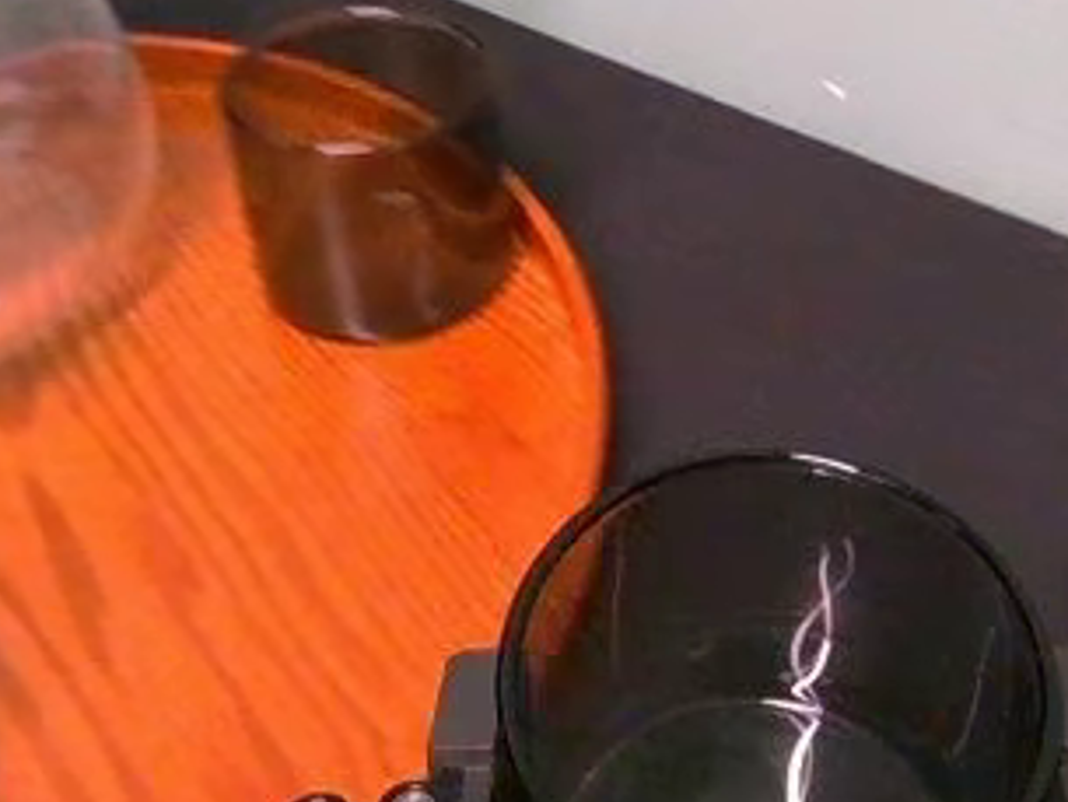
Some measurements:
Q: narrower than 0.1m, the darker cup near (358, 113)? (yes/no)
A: yes
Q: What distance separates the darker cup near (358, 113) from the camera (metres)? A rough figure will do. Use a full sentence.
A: The darker cup near (358, 113) has a depth from the camera of 0.36m.
